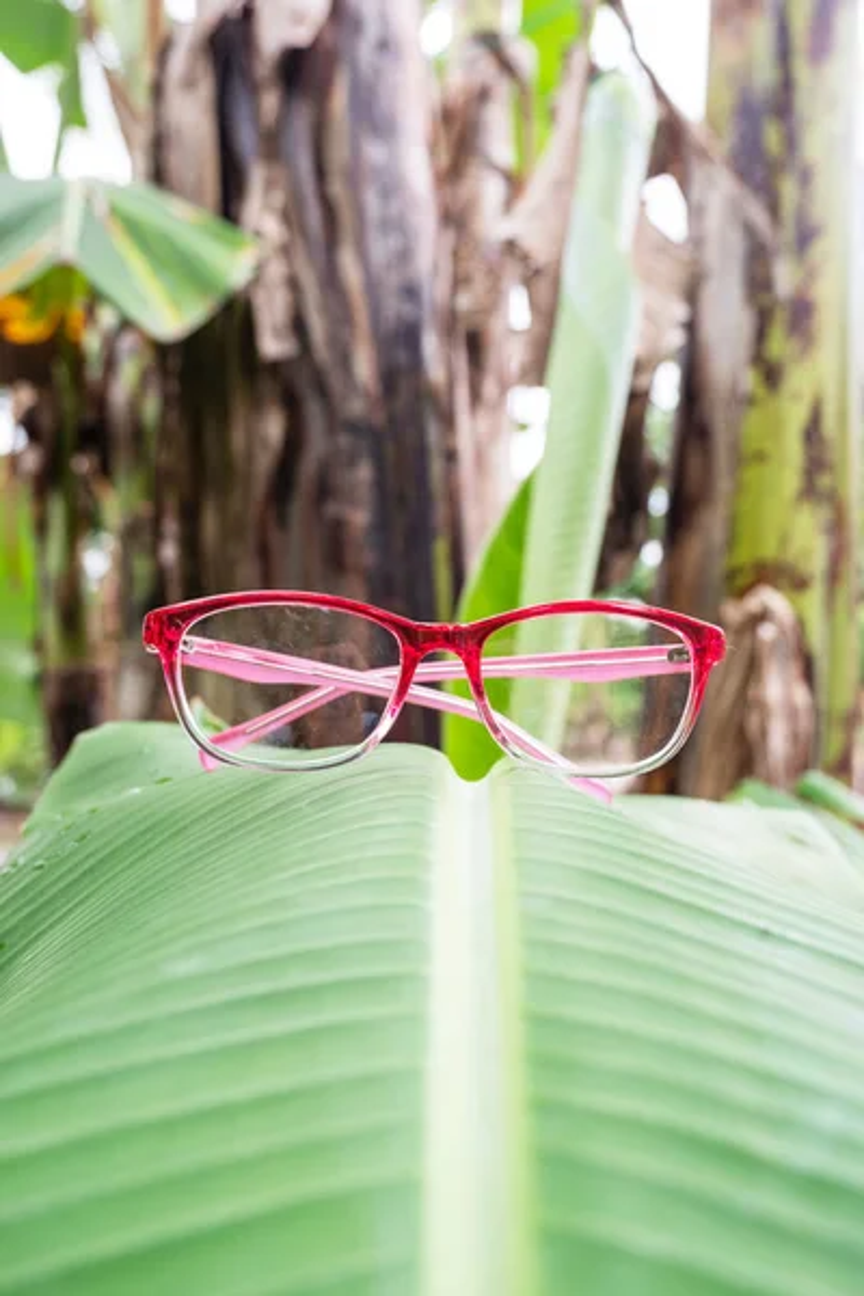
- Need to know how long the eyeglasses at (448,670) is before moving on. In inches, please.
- 5.2 inches
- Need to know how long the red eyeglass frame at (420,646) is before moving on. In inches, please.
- 5.2 inches
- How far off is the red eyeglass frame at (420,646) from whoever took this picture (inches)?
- 12.0 inches
